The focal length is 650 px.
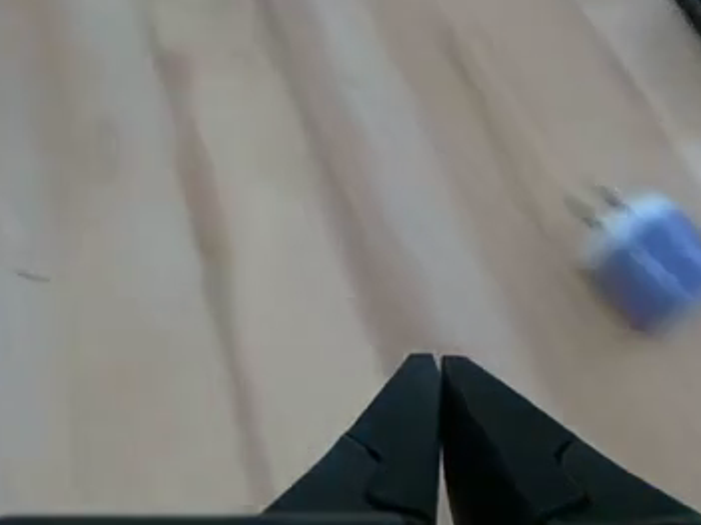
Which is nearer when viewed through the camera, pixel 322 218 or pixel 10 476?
pixel 10 476

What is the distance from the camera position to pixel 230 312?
0.691 feet

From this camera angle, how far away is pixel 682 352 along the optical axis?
8.06 inches

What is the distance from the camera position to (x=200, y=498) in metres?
0.181

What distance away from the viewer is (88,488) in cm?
18.4

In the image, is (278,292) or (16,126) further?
(16,126)

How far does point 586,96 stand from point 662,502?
22.6 centimetres

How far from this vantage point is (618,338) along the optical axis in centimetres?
20.7

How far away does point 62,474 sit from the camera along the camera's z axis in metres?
0.186

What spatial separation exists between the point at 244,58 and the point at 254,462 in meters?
0.162

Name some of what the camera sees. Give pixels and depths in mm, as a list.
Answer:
- pale wooden worktop [32,198]: 231 mm
- small blue-and-white plug adapter [652,262]: 189 mm

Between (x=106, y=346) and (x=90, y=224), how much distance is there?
0.153 feet

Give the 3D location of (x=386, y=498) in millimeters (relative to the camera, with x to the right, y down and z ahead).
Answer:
(3, 22, 61)

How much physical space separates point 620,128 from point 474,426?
0.669 feet

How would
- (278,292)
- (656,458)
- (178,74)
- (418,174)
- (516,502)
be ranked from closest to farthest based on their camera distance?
1. (516,502)
2. (656,458)
3. (278,292)
4. (418,174)
5. (178,74)

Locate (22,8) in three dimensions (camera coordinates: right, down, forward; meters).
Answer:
(-0.138, -0.107, 0.277)

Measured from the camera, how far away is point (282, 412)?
0.194 metres

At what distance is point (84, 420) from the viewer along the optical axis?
0.636ft
